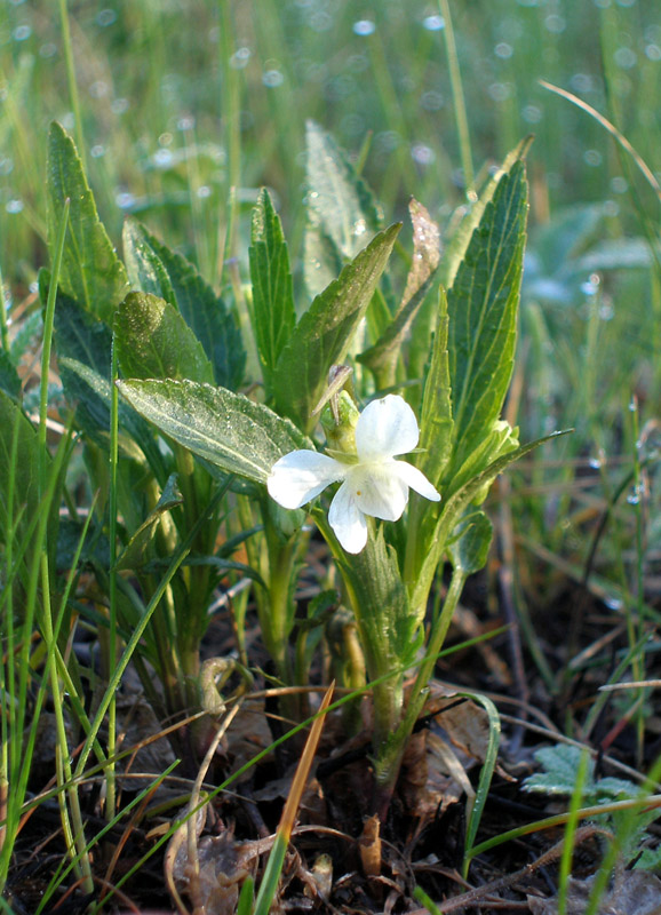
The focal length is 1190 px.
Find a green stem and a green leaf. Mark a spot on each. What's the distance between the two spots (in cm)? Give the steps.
Green stem: at (62, 747), depth ≈ 13.7 cm
Green leaf: at (487, 312), depth ≈ 15.3 cm
Gap across the image ≈ 7.3 cm
Depth gap = 15.3 - 13.7 = 1.6 cm
Total distance = sqrt(gap across the image^2 + depth gap^2) = sqrt(7.3^2 + 1.6^2) = 7.5 cm
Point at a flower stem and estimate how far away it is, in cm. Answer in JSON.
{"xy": [419, 691], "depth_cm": 15.1}
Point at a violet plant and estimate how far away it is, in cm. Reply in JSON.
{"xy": [272, 439], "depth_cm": 14.0}
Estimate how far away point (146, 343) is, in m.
0.142
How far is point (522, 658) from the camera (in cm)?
21.0
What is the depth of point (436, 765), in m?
0.169
